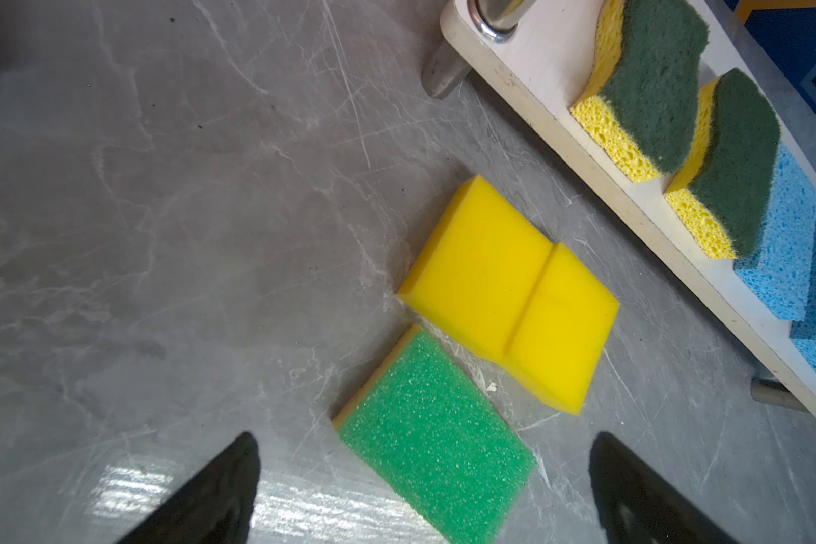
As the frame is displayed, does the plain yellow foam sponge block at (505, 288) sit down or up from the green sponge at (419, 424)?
up
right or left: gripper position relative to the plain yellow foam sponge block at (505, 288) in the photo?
left
